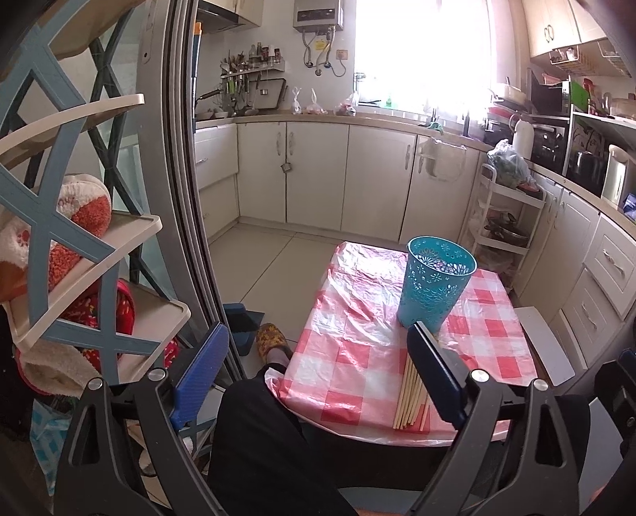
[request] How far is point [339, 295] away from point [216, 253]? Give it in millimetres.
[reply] ~1100 millimeters.
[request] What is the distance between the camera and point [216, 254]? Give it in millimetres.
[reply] ~1391 millimeters.
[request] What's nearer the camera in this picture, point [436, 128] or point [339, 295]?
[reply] Point [339, 295].
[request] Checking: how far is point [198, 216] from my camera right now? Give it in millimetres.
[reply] ~420 millimeters.
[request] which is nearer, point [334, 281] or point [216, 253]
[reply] Point [334, 281].
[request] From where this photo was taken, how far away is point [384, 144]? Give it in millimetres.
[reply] ~1168 millimeters.
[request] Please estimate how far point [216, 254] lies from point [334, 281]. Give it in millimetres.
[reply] ~1055 millimeters.
